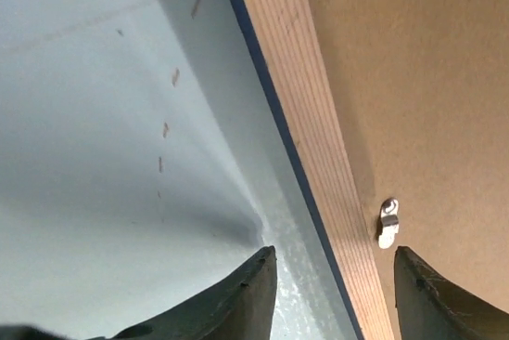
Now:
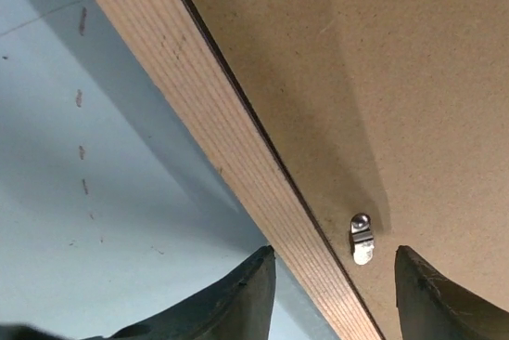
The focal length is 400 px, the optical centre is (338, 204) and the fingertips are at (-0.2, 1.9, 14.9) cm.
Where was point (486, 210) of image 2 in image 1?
[487, 203]
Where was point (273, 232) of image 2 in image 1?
[326, 208]
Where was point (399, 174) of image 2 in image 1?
[427, 163]
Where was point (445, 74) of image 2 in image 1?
[477, 76]
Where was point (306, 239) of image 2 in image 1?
[347, 219]
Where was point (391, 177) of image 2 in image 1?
[421, 166]
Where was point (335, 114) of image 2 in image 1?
[388, 103]
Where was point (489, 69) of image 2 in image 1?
out of view
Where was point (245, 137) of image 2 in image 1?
[325, 114]
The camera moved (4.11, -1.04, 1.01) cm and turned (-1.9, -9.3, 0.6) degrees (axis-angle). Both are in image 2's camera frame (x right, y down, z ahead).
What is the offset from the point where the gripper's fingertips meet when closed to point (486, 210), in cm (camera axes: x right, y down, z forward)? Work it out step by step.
In image 1: (487, 203)
Lens distortion: small
Without the rotation = (487, 203) rotated by (1.9, 9.3, -0.6) degrees = (566, 187)
Shift in x = 566 − 486 = 80 px
Pixels from centre = 566 − 338 = 228 px
Depth = (focal length × move right − pixels from centre × move ahead) ÷ shift = (400 × 4.11 − 228 × 1.01) ÷ 80 = (1644 − 230.28) ÷ 80 = 1413.72 ÷ 80 = 17.7 cm
Right of the camera = (x − centre x) × depth ÷ focal length = (486 − 338) × 17.7 ÷ 400 = 6.5 cm
Down from the camera = (y − centre y) × depth ÷ focal length = (210 − 204) × 17.7 ÷ 400 = 0.3 cm
Offset = (right, down, depth) − fingertips = (6.5, 0.3, 17.7) − (-0.2, 1.9, 14.9) = (6.7, -1.6, 2.8) cm
Would the fingertips close on that exact spot? no
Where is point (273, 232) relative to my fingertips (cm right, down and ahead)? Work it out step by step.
In image 1: (326, 208)
Lens distortion: small
Without the rotation = (326, 208) rotated by (1.9, 9.3, -0.6) degrees = (391, 194)
Shift in x = 391 − 273 = 118 px
Pixels from centre = 391 − 338 = 53 px
Depth = (focal length × move right − pixels from centre × move ahead) ÷ shift = (400 × 4.11 − 53 × 1.01) ÷ 118 = (1644 − 53.53) ÷ 118 = 1590.47 ÷ 118 = 13.5 cm
Right of the camera = (x − centre x) × depth ÷ focal length = (273 − 338) × 13.5 ÷ 400 = -2.2 cm
Down from the camera = (y − centre y) × depth ÷ focal length = (232 − 204) × 13.5 ÷ 400 = 0.9 cm
Offset = (right, down, depth) − fingertips = (-2.2, 0.9, 13.5) − (-0.2, 1.9, 14.9) = (-2.0, -1.0, -1.4) cm
Would the fingertips close on that exact spot? maybe
